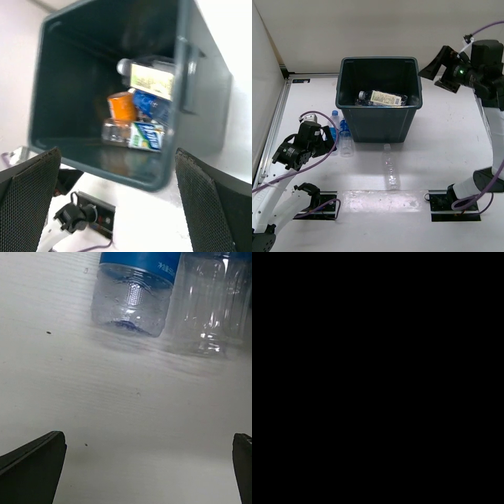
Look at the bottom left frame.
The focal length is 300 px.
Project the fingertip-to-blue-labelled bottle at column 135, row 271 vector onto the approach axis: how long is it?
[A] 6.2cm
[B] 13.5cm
[B] 13.5cm
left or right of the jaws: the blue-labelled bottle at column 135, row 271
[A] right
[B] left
[B] left
